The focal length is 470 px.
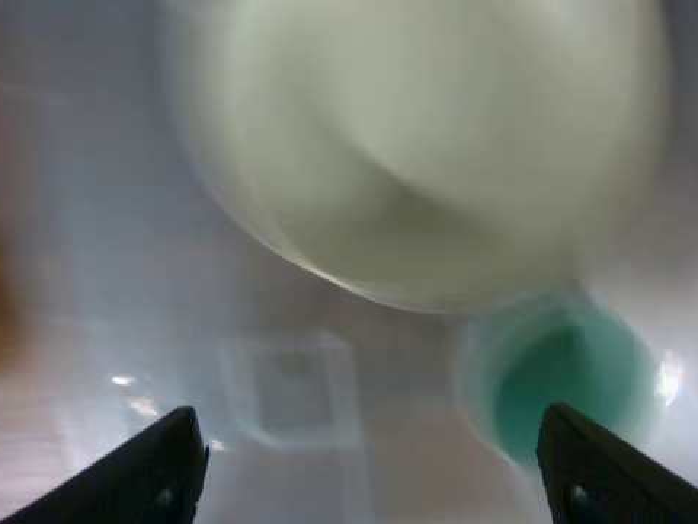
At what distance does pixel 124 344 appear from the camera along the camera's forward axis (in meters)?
0.319

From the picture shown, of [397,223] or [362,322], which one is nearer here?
[397,223]

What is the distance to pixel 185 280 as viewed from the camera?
30.8cm

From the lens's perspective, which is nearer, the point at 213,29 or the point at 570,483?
the point at 570,483

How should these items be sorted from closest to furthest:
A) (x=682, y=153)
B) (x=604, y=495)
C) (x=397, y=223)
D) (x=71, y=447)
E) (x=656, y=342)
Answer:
(x=604, y=495), (x=397, y=223), (x=682, y=153), (x=656, y=342), (x=71, y=447)

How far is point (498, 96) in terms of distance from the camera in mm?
245

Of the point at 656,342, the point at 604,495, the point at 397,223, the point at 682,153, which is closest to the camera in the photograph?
the point at 604,495

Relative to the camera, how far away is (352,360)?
314mm

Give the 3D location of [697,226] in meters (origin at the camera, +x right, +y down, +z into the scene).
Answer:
(0.220, -0.023, 0.283)

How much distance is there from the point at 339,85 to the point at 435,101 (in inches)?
2.08

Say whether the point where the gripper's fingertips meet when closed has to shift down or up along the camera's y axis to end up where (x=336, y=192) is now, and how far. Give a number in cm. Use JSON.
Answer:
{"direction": "up", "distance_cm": 7.2}

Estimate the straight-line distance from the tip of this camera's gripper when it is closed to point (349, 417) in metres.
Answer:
0.239

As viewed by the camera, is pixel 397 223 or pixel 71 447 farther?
pixel 71 447

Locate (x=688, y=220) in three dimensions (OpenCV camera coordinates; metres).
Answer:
(0.214, -0.026, 0.283)

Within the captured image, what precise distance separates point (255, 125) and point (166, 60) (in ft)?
0.233

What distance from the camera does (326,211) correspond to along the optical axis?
0.842ft

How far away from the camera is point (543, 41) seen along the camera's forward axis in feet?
0.742

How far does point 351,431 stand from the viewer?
0.325 meters

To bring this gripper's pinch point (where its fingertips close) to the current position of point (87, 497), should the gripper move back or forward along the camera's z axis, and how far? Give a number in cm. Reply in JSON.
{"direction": "back", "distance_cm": 3.2}

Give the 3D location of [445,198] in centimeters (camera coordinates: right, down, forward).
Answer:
(5.3, -3.4, 25.4)

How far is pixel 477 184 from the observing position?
0.248 m

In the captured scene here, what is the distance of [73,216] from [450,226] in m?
0.231

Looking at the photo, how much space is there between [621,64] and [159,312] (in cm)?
30.1

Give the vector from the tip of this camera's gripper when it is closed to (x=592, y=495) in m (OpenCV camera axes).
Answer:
(0.036, 0.005, -0.020)

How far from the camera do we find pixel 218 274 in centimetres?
30.6

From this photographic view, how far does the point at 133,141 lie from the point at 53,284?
0.353 ft

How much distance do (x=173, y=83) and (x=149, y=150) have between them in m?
0.042
